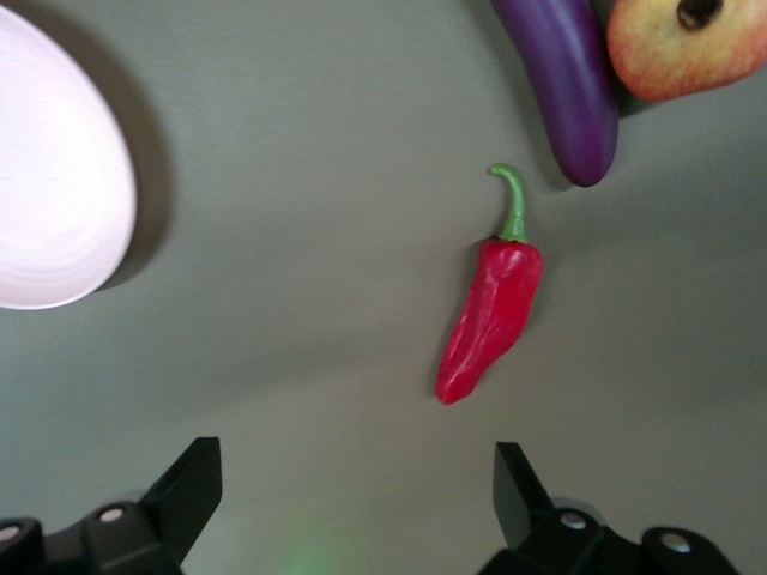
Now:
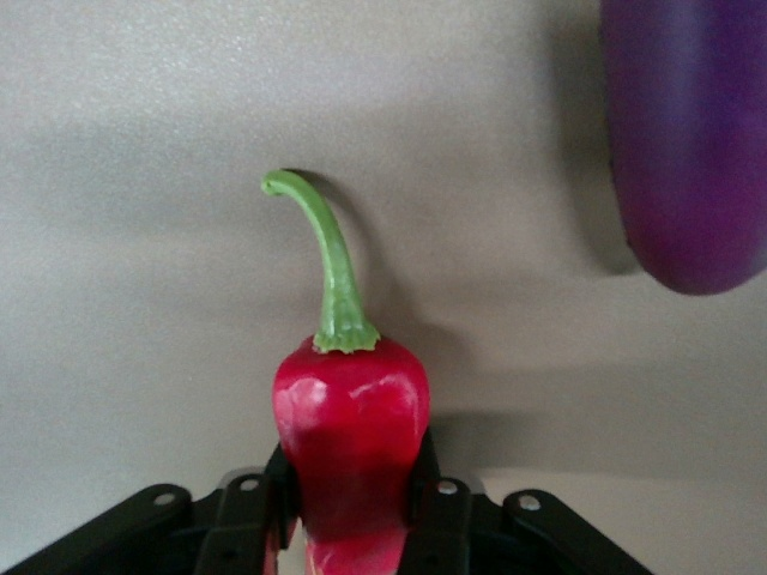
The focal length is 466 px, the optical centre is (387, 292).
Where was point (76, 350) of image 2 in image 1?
[318, 282]
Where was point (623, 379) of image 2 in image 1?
[576, 234]
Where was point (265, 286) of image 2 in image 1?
[416, 226]
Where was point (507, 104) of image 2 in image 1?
[508, 132]
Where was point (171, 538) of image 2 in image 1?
on the gripper
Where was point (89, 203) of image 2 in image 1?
[333, 204]
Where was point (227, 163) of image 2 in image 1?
[399, 174]
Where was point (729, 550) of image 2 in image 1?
[641, 309]
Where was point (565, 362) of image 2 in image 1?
[550, 232]
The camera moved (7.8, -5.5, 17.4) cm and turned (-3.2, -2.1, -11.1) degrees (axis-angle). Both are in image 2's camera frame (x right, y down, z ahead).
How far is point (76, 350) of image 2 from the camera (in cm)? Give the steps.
In image 1: (318, 282)
Lens distortion: small
Corrected for the turn = (318, 282) rotated by (3.2, 2.1, 11.1) degrees = (341, 245)
Shift in x = 341 - 76 = 265 px
Pixels from centre = 341 - 387 = -46 px
Depth = (focal length · move right - pixels from centre · move ahead) / shift = (466 · 7.8 - (-46) · 17.4) / 265 = (3634.8 - (-800.4)) / 265 = 4435.2 / 265 = 16.7 cm
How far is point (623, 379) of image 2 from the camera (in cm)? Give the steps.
In image 1: (576, 234)
Lens distortion: small
Corrected for the turn = (576, 234) rotated by (3.2, 2.1, 11.1) degrees = (608, 247)
Shift in y = 247 - 379 = -132 px
Pixels from centre = 247 - 292 = -45 px
Depth = (focal length · move down - pixels from centre · move ahead) / shift = (466 · (-5.5) - (-45) · 17.4) / (-132) = (-2563 - (-783)) / (-132) = -1780 / (-132) = 13.5 cm
